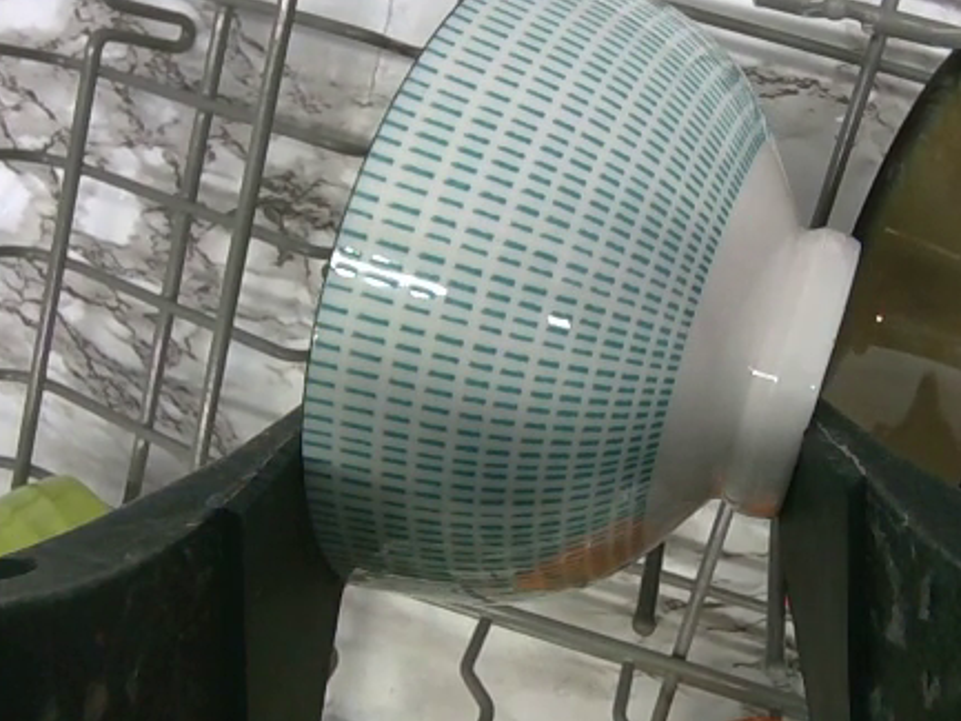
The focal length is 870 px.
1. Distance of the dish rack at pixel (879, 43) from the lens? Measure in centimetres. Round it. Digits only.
23
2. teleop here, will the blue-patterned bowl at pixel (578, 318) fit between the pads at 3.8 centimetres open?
No.
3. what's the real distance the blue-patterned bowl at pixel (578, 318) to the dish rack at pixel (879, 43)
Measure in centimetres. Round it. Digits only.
16
